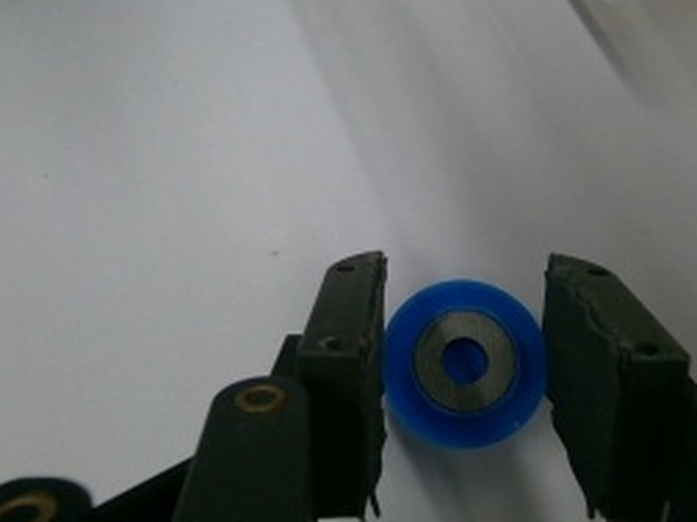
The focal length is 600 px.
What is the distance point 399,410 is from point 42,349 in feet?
0.263

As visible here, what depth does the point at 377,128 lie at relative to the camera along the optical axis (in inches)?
5.34

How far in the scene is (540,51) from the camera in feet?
0.454

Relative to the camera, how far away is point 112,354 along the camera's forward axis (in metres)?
0.124

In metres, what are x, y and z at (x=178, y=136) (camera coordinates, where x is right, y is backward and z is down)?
(-0.038, -0.140, -0.028)

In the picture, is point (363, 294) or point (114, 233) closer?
point (363, 294)

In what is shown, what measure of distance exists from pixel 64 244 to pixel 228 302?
3.8 cm

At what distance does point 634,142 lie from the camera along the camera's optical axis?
128 mm

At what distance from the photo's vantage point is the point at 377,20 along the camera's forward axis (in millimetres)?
146

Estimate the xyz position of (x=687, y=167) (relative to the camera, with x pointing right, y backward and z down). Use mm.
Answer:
(74, -125, -21)

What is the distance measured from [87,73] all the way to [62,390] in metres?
0.075

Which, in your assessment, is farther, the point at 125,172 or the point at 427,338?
the point at 125,172

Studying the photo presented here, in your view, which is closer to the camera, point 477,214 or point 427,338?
point 427,338

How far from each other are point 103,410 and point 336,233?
57 millimetres

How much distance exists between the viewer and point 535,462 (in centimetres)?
10.8

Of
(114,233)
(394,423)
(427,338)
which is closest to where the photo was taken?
(427,338)

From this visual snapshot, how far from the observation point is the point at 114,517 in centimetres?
6.2

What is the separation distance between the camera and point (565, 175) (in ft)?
0.417

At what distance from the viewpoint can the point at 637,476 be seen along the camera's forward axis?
0.068 meters

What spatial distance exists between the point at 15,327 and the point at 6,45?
0.073 meters

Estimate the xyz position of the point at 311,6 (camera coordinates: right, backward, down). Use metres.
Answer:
(-0.009, -0.149, -0.063)

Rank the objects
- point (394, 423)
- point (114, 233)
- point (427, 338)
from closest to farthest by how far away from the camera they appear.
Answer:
point (427, 338), point (394, 423), point (114, 233)

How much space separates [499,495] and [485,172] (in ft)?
0.216
